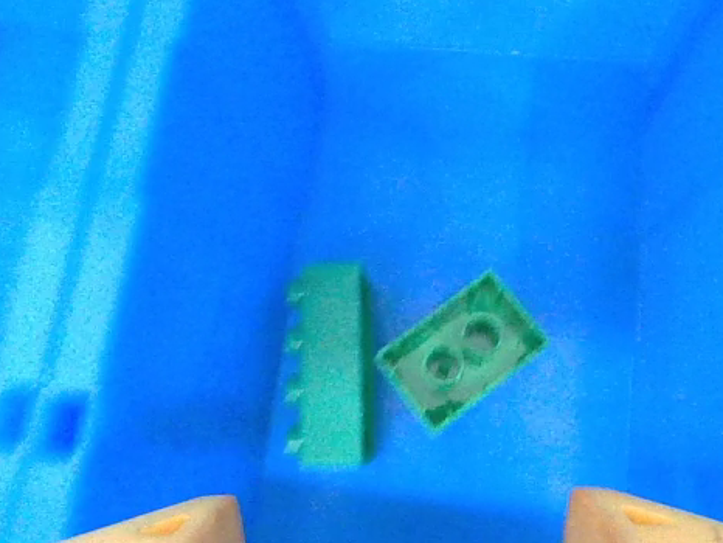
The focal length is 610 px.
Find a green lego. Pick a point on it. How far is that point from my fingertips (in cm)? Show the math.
Where the fingertips would meet: pixel (404, 521), depth ~ 9.3 cm
Green lego: pixel (480, 337), depth ~ 20.0 cm
Ahead = object depth - fingertip depth = 20.0 - 9.3 = 10.7 cm
Right of the fingertips ~ 2.6 cm
Down from the fingertips ~ -2.1 cm
Straight-line distance = sqrt(ahead**2 + right**2 + down**2) = sqrt(10.7**2 + 2.6**2 + (-2.1)**2) = 11.2 cm
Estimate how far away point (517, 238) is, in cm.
22.5
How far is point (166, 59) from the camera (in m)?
0.13
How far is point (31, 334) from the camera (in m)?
0.12
